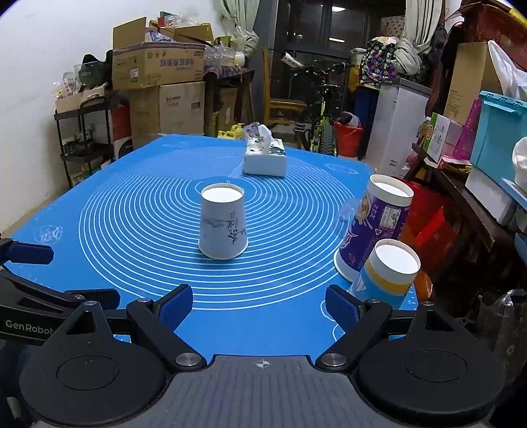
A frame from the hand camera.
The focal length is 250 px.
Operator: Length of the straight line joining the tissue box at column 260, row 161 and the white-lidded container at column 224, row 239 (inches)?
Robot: The estimated distance from the white-lidded container at column 224, row 239 to the tissue box at column 260, row 161 is 10.7 in.
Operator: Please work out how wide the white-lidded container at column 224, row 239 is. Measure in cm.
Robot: The white-lidded container at column 224, row 239 has a width of 5.6 cm.
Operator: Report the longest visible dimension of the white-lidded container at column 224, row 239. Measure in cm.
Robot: The actual length of the white-lidded container at column 224, row 239 is close to 9.8 cm.
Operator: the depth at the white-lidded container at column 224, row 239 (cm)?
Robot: The z-distance from the camera to the white-lidded container at column 224, row 239 is 30.2 cm.
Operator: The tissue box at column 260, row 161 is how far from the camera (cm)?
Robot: The distance between the lens and the tissue box at column 260, row 161 is 51.6 cm.
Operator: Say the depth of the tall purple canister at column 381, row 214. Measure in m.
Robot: Along the camera's viewing axis, the tall purple canister at column 381, row 214 is 0.248 m out.
